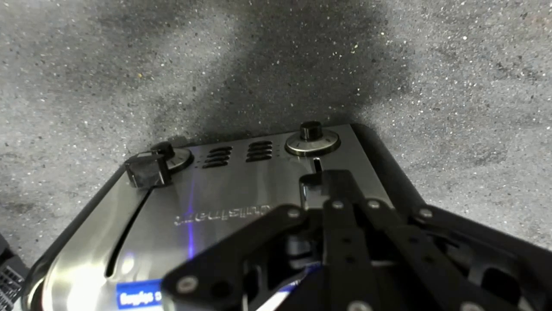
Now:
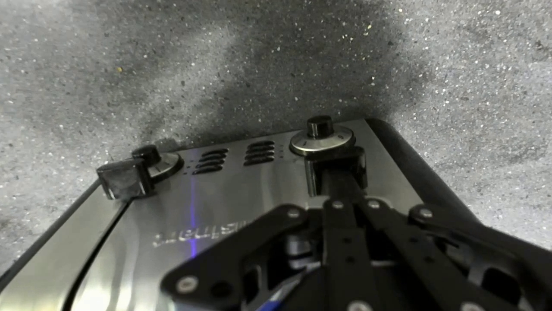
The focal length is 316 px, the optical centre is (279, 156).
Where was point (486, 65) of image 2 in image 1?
[455, 82]
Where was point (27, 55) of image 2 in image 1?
[59, 61]
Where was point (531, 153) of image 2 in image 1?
[493, 157]
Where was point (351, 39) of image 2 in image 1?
[340, 56]
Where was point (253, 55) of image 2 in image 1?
[256, 66]
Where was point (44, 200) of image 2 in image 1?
[67, 187]
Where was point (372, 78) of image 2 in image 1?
[358, 90]
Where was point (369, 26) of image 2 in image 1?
[355, 46]
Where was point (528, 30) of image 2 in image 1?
[490, 53]
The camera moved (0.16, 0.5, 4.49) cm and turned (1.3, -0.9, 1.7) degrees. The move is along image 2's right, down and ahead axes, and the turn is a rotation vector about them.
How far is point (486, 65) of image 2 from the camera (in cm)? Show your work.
Same point in image 1: (455, 82)
Lens distortion: small
With the camera's turn undone = (455, 82) rotated by (-1.3, 0.9, -1.7) degrees = (458, 84)
Disparity in x = 458 - 486 = -28 px
Pixels from centre = 458 - 279 = 179 px
Depth = (focal length * move right - pixels from centre * move ahead) / disparity = (316 * 0.16 - 179 * 4.49) / (-28) = (50.56 - 803.71) / (-28) = -753.15 / (-28) = 26.9 cm
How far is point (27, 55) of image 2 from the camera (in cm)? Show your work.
Same point in image 1: (59, 61)
Lens distortion: small
With the camera's turn undone = (59, 61) rotated by (-1.3, 0.9, -1.7) degrees = (65, 76)
Disparity in x = 65 - 27 = 38 px
Pixels from centre = 65 - 279 = -214 px
Depth = (focal length * move right - pixels from centre * move ahead) / disparity = (316 * 0.16 - (-214) * 4.49) / 38 = (50.56 - (-960.86)) / 38 = 1011.42 / 38 = 26.6 cm
